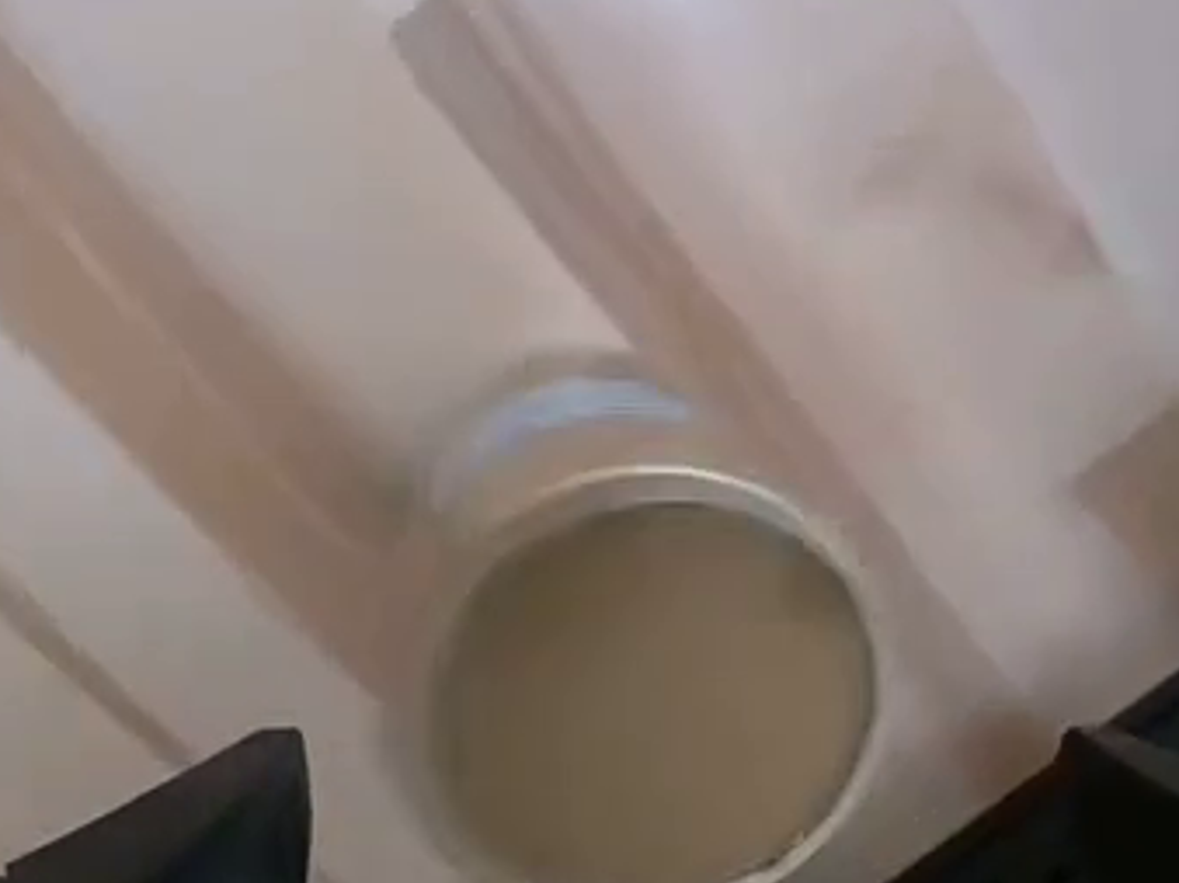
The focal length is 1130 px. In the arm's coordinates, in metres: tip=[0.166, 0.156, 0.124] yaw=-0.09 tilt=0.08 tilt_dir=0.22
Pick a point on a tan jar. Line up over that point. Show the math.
Tan jar: pixel (652, 690)
Going straight down, the gripper lands at: (674, 688)
Error right in the image ≈ -0.003 m
Error up in the image ≈ 0.000 m
Image right, in the arm's axes = (cos(yaw), sin(yaw)) = (cos(-0.09), sin(-0.09)) = (0.996, -0.090)
Image up, in the arm's axes = (-sin(yaw), cos(yaw)) = (0.090, 0.996)
Move = error right × image right + error up × image up = -0.003 × (0.996, -0.090) + 0.000 × (0.090, 0.996) = (-0.003, 0.000) m
New position = tip + move = (0.166, 0.156) + (-0.003, 0.000) = (0.163, 0.156) m
Length of the move = √((-0.003)² + 0.000²) = 0.003 m
Lined up before the move (within 0.02 m)? 0.003 < 0.02, so yes
